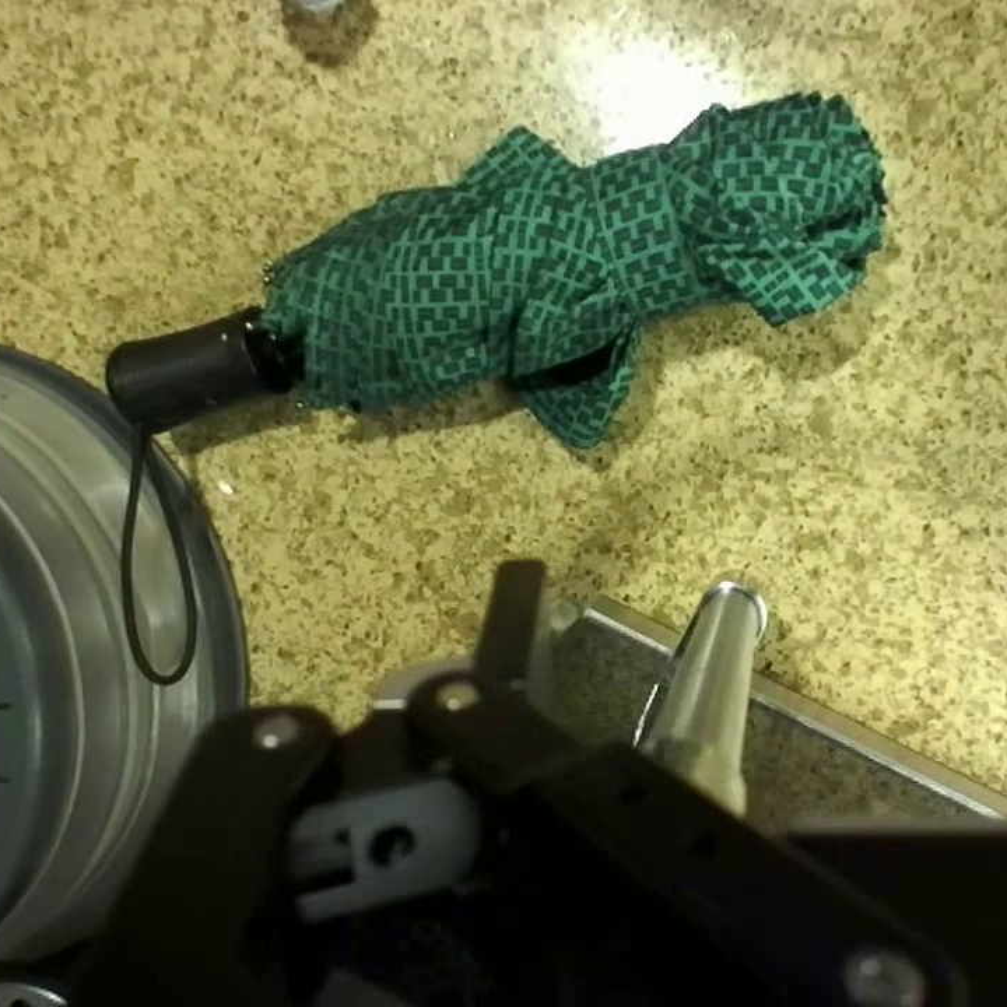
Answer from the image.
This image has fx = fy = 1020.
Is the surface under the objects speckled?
Yes, it is speckled.
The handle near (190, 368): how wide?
30 mm
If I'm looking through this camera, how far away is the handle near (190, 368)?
363 mm
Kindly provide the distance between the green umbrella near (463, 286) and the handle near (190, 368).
112 mm
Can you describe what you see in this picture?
A folded green patterned umbrella with a black handle lies on a speckled tan surface, next to a round metal object and above a dark gripper.
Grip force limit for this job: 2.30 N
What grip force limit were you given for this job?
The grip force limit is 2.30 N.
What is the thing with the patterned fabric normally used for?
Keeping off the rain
